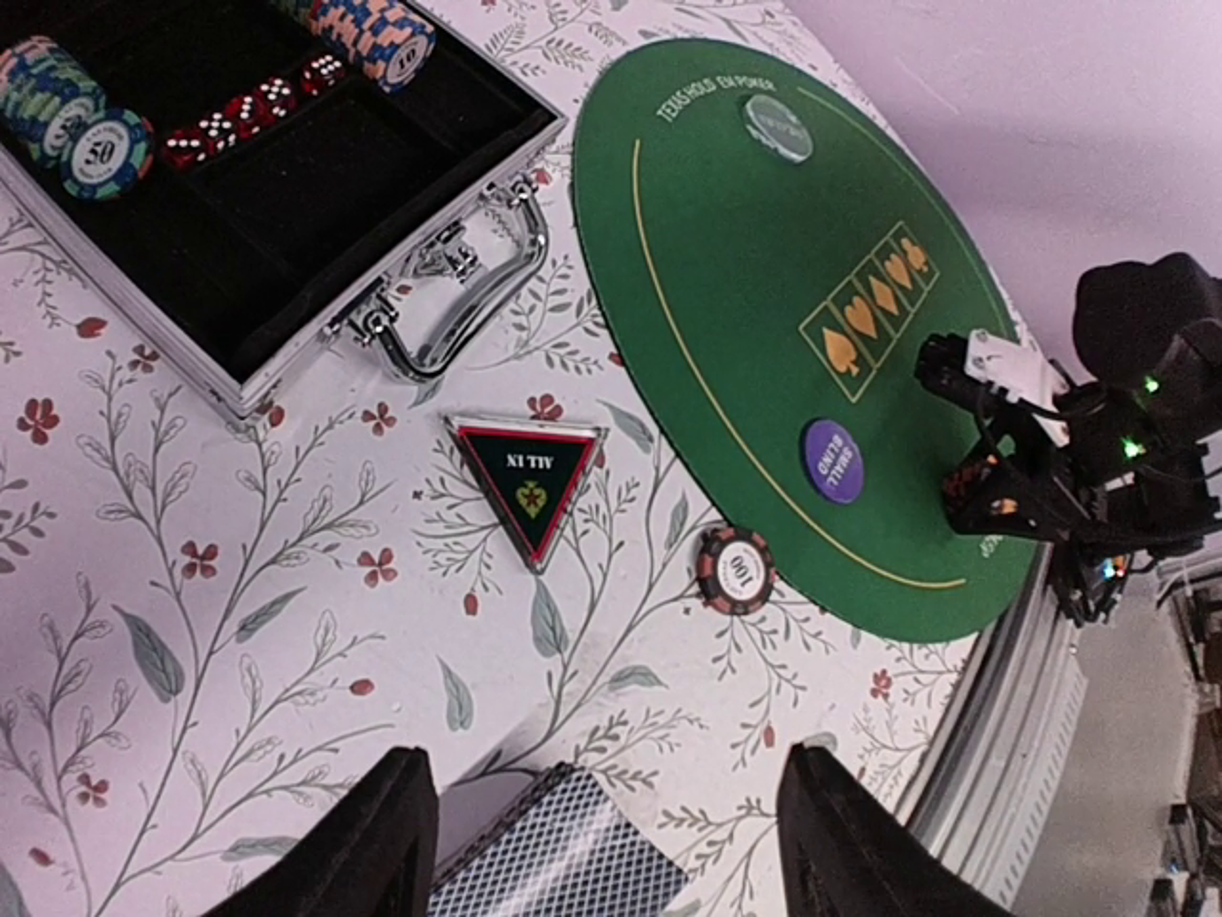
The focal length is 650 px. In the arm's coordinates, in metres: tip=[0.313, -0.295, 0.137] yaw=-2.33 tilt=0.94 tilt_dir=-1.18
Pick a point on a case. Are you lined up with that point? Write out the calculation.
Case: at (243, 258)
Where the gripper would land if lowered straight down: (418, 729)
Gap right in the picture ~ -0.088 m
Gap up in the picture ~ 0.155 m
Picture right, in the arm's axes = (cos(yaw), sin(yaw)) = (cos(-2.33), sin(-2.33)) = (-0.688, -0.725)
Picture up, in the arm's axes = (-sin(yaw), cos(yaw)) = (0.725, -0.688)
Move = gap right * picture right + gap up * picture up = -0.088 * (-0.688, -0.725) + 0.155 * (0.725, -0.688) = (0.173, -0.043) m
Target = tip + move = (0.313, -0.295) + (0.173, -0.043) = (0.486, -0.338) m
Length of the move = sqrt(0.173**2 + (-0.043)**2) = 0.178 m
Lined up (within 0.02 m)? 0.178 >= 0.02, so no
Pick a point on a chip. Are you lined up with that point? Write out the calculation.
Chip: at (736, 568)
Where the gripper would land if lowered straight down: (418, 729)
Gap right in the picture ~ 0.136 m
Gap up in the picture ~ 0.070 m
Picture right, in the arm's axes = (cos(yaw), sin(yaw)) = (cos(-2.33), sin(-2.33)) = (-0.688, -0.725)
Picture up, in the arm's axes = (-sin(yaw), cos(yaw)) = (0.725, -0.688)
Move = gap right * picture right + gap up * picture up = 0.136 * (-0.688, -0.725) + 0.070 * (0.725, -0.688) = (-0.043, -0.147) m
Target = tip + move = (0.313, -0.295) + (-0.043, -0.147) = (0.270, -0.442) m
Length of the move = sqrt((-0.043)**2 + (-0.147)**2) = 0.153 m
Lined up (within 0.02 m)? 0.153 >= 0.02, so no
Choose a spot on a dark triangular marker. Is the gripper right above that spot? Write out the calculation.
Dark triangular marker: at (527, 467)
Where the gripper would land if lowered straight down: (418, 729)
Gap right in the picture ~ 0.034 m
Gap up in the picture ~ 0.100 m
Picture right, in the arm's axes = (cos(yaw), sin(yaw)) = (cos(-2.33), sin(-2.33)) = (-0.688, -0.725)
Picture up, in the arm's axes = (-sin(yaw), cos(yaw)) = (0.725, -0.688)
Move = gap right * picture right + gap up * picture up = 0.034 * (-0.688, -0.725) + 0.100 * (0.725, -0.688) = (0.049, -0.093) m
Target = tip + move = (0.313, -0.295) + (0.049, -0.093) = (0.362, -0.388) m
Length of the move = sqrt(0.049**2 + (-0.093)**2) = 0.105 m
Lined up (within 0.02 m)? 0.105 >= 0.02, so no
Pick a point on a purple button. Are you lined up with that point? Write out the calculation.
Purple button: at (829, 449)
Where the gripper would land if lowered straight down: (418, 729)
Gap right in the picture ~ 0.205 m
Gap up in the picture ~ 0.140 m
Picture right, in the arm's axes = (cos(yaw), sin(yaw)) = (cos(-2.33), sin(-2.33)) = (-0.688, -0.725)
Picture up, in the arm's axes = (-sin(yaw), cos(yaw)) = (0.725, -0.688)
Move = gap right * picture right + gap up * picture up = 0.205 * (-0.688, -0.725) + 0.140 * (0.725, -0.688) = (-0.040, -0.245) m
Target = tip + move = (0.313, -0.295) + (-0.040, -0.245) = (0.273, -0.540) m
Length of the move = sqrt((-0.040)**2 + (-0.245)**2) = 0.248 m
Lined up (within 0.02 m)? 0.248 >= 0.02, so no
